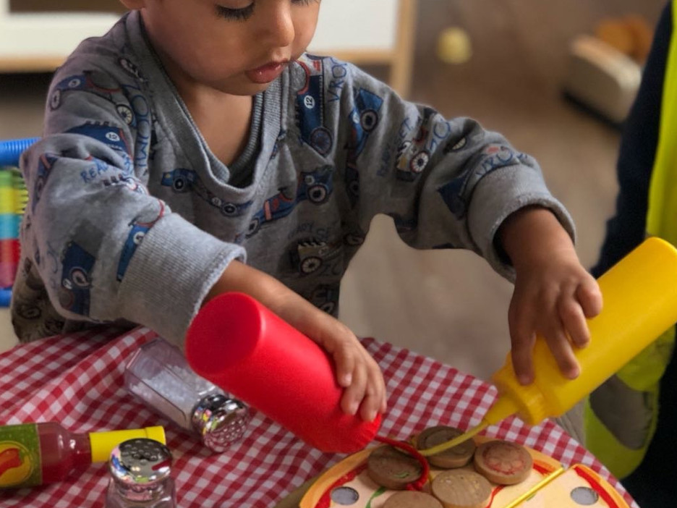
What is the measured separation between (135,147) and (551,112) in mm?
1962

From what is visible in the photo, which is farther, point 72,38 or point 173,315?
point 72,38

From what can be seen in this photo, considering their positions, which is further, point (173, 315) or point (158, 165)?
point (158, 165)

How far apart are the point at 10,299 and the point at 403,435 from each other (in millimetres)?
475

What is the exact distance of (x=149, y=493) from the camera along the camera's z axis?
60cm

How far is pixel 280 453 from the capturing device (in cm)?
74

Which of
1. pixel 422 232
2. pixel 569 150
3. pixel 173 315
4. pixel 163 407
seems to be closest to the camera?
pixel 173 315

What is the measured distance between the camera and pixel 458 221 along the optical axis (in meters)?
0.85

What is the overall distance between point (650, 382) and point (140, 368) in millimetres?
489

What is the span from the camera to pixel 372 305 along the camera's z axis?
1931mm

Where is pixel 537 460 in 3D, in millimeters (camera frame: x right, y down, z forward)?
(130, 135, 707)

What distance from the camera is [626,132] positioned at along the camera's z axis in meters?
1.01

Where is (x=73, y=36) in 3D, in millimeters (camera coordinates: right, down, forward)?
(-601, -493, 2444)

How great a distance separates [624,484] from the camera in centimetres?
107

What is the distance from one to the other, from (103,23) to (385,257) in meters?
0.90

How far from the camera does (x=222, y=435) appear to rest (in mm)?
730

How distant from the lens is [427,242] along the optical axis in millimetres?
892

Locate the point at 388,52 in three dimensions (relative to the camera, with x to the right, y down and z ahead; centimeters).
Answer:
(12, -49, 261)

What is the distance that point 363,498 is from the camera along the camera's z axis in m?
0.67

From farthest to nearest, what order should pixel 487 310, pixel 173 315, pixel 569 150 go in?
pixel 569 150, pixel 487 310, pixel 173 315

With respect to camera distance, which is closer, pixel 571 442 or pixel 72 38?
pixel 571 442

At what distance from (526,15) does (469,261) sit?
4.29 feet

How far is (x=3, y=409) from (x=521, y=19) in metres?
2.60
